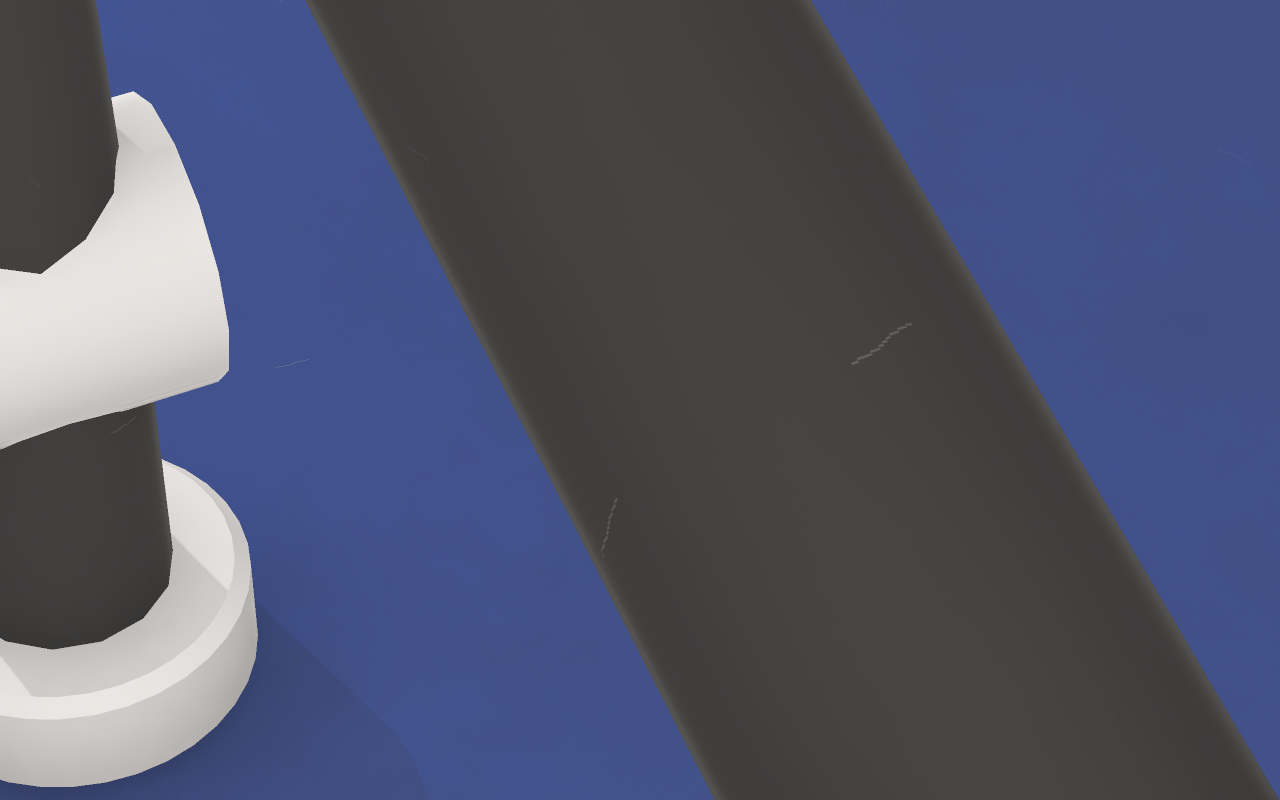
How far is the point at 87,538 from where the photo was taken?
859 mm

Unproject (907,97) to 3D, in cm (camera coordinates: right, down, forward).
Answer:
(8.5, -9.6, 109.7)

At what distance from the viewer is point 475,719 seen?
91.5 centimetres

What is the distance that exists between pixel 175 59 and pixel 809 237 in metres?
0.734

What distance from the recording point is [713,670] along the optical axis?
1.277 ft

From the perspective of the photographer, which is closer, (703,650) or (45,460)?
(703,650)

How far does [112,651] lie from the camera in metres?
0.884

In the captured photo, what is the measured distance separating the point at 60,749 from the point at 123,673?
0.026 meters

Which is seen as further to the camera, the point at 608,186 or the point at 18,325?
the point at 18,325

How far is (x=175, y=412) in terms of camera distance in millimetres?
994

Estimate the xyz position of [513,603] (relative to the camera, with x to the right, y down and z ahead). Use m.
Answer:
(-0.034, 0.055, 0.944)

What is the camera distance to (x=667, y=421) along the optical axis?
39.3 centimetres

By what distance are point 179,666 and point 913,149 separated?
31.7cm

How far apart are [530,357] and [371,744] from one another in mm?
511

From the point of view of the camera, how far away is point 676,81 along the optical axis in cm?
40.6

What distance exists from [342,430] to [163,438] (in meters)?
0.051

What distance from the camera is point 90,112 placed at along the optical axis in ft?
2.588

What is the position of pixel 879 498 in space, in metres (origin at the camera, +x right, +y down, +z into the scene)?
(0.026, 0.011, 0.382)

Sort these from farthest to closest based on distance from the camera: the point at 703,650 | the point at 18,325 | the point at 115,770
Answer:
the point at 115,770
the point at 18,325
the point at 703,650

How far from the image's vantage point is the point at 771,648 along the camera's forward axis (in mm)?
383

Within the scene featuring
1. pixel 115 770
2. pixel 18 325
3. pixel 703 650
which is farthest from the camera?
pixel 115 770

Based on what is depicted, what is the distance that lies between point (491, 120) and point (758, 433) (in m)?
0.054

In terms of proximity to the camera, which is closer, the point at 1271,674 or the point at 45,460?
the point at 45,460
